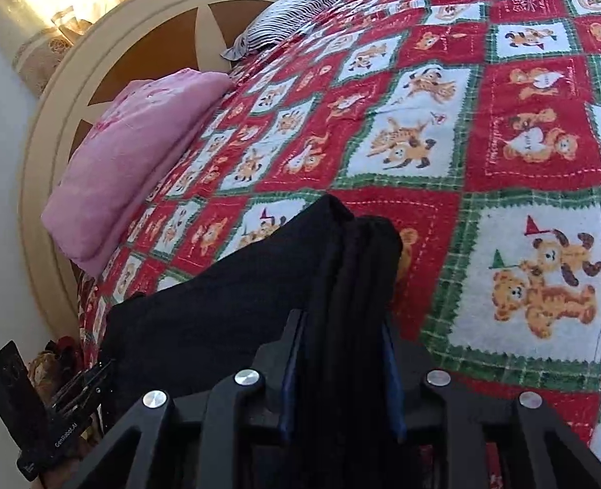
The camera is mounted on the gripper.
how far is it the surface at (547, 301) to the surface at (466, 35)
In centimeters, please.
Approx. 28.4 centimeters.
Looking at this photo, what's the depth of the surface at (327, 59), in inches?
Approx. 15.5 inches.
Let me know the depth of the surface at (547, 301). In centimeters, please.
Approx. 9.5 centimeters.
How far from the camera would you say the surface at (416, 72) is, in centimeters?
Approx. 24.2 centimeters.
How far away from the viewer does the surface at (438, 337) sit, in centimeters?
Approx. 11.9 centimeters.
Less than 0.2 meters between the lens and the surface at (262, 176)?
No.
